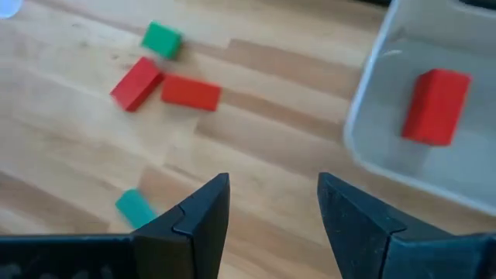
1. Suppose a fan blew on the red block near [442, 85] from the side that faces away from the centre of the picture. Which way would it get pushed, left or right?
left
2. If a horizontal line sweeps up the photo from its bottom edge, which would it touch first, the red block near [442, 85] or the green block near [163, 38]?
the red block
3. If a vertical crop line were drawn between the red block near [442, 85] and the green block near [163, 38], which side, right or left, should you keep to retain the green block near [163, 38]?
left
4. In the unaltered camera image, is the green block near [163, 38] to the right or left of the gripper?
left
